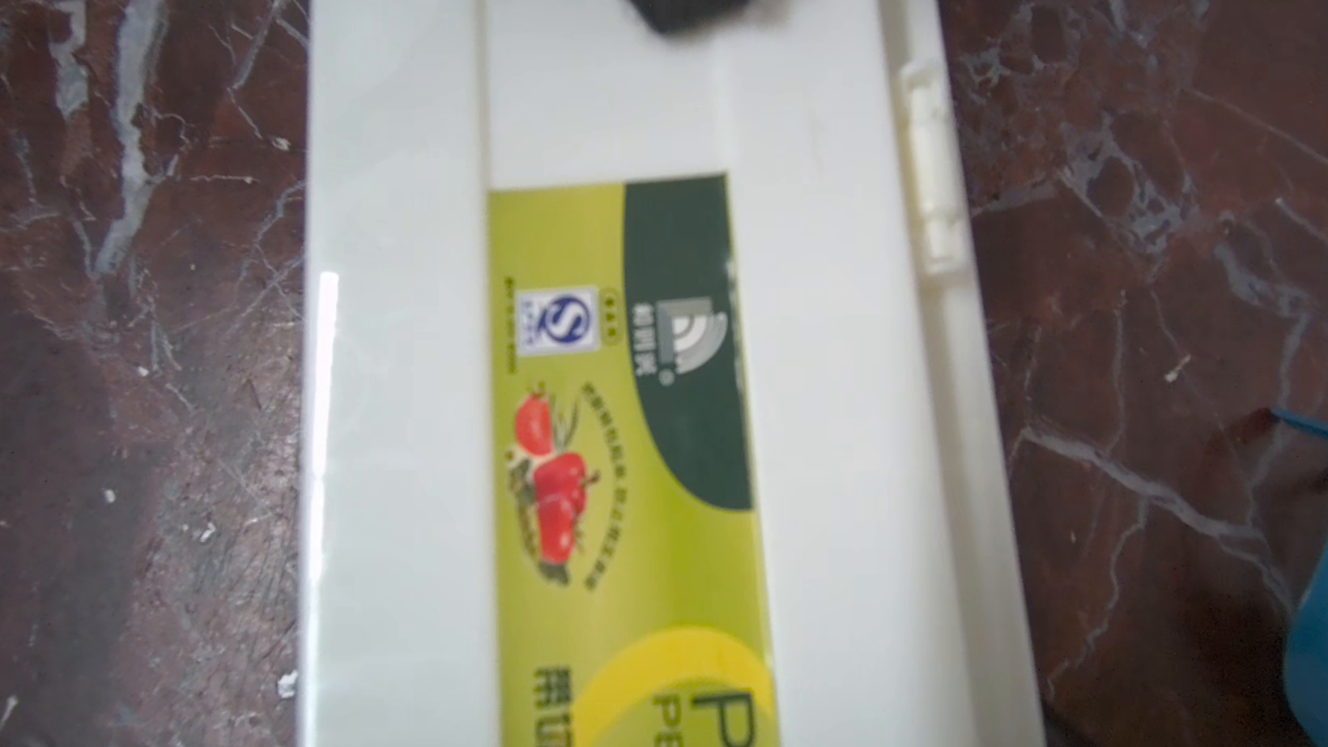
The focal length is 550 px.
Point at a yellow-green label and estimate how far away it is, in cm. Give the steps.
Pixel: (640, 714)
Opposite edges: (498, 537), (757, 522)
Span in the image = sqrt((757 - 498)**2 + (537 - 522)**2) = 259 px
True span ~ 3.2 cm
Depth = focal length * true span / span in the image = 550 * 3.2 / 259 = 6.8 cm
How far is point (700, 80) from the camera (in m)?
0.077
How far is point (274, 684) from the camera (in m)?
0.138
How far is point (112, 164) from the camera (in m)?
0.151
